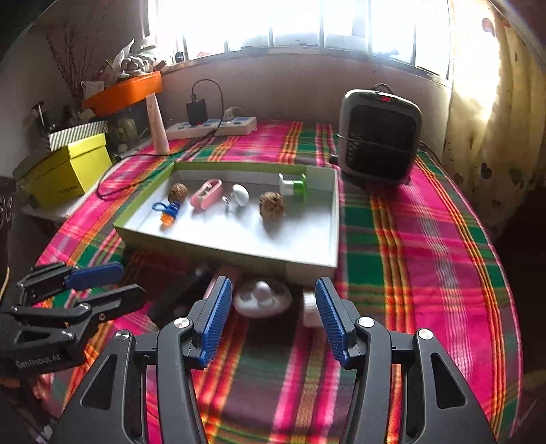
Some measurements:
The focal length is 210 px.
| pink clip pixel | (206, 194) |
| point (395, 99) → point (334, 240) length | 21 cm |
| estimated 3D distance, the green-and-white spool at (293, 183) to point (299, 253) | 9 cm |
